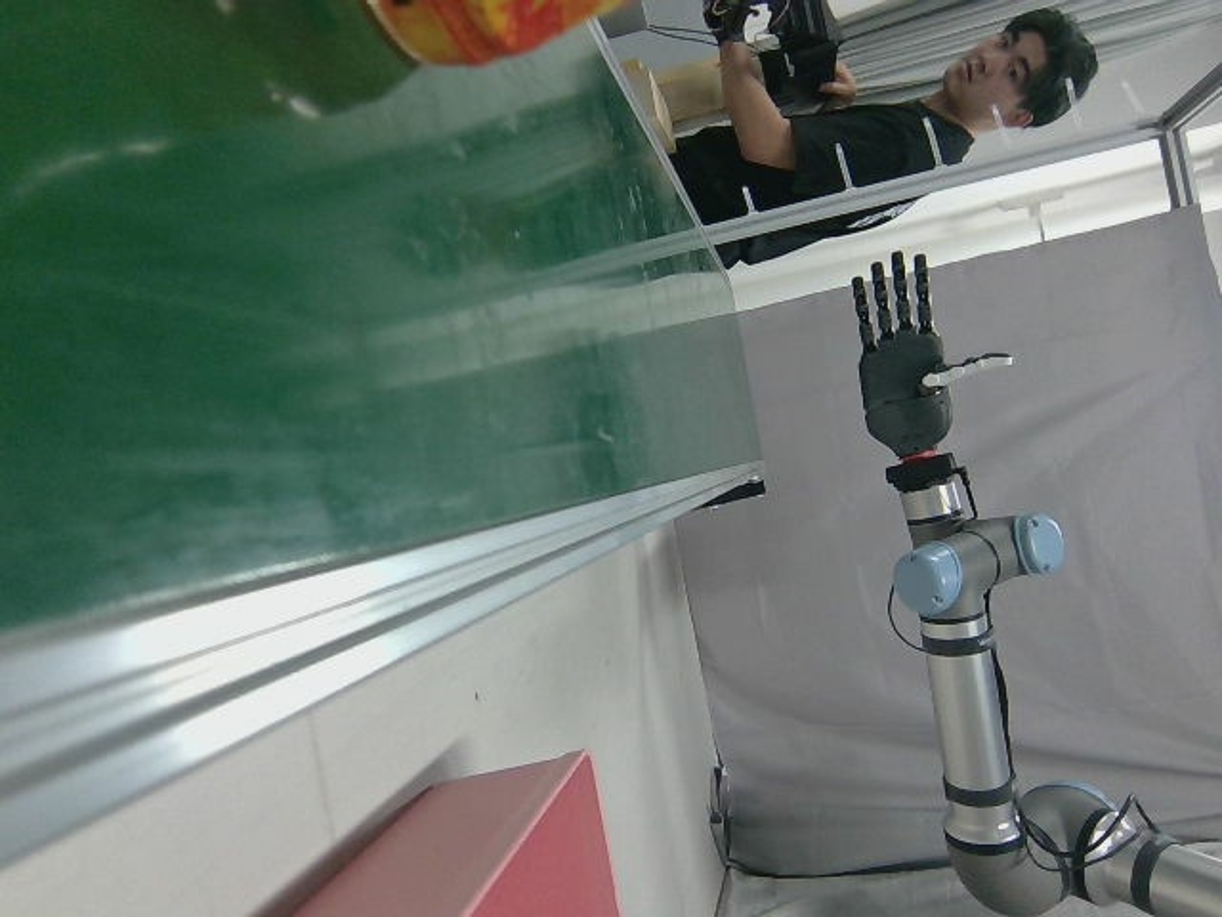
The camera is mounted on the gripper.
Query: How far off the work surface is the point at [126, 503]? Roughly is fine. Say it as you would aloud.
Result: Zero inches
